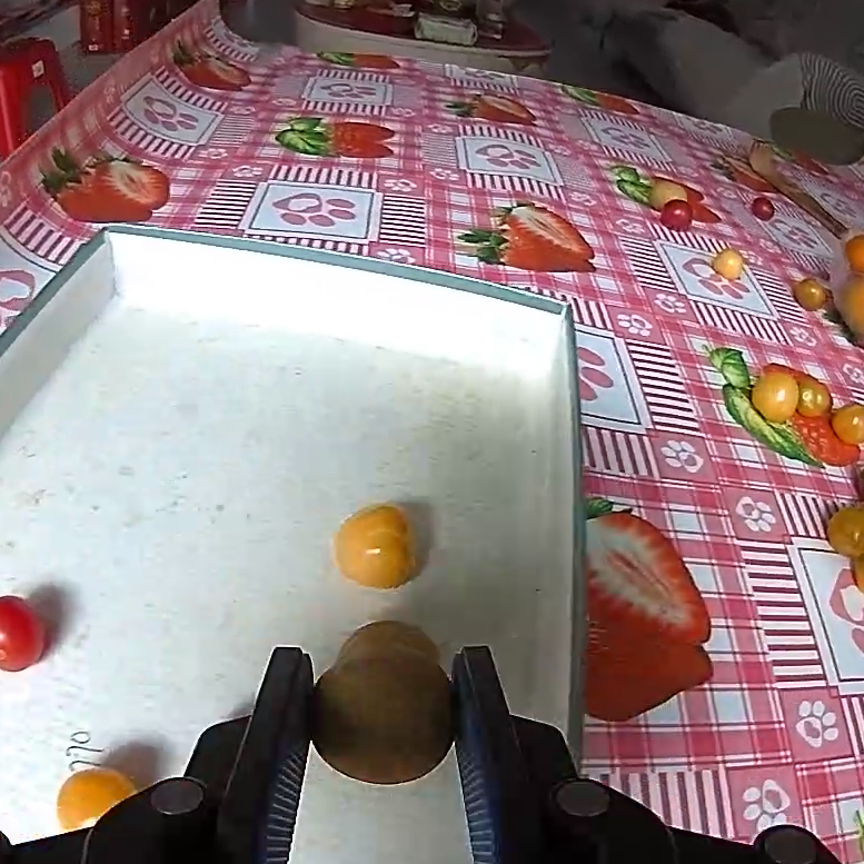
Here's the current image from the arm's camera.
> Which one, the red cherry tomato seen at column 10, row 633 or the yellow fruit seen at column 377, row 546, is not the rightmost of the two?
the red cherry tomato
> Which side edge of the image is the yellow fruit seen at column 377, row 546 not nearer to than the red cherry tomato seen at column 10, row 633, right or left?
left
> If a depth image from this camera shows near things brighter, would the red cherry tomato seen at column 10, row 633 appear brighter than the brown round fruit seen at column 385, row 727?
no
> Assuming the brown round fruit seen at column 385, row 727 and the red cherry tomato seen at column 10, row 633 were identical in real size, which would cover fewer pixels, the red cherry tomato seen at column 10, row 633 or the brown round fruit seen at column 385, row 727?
the red cherry tomato
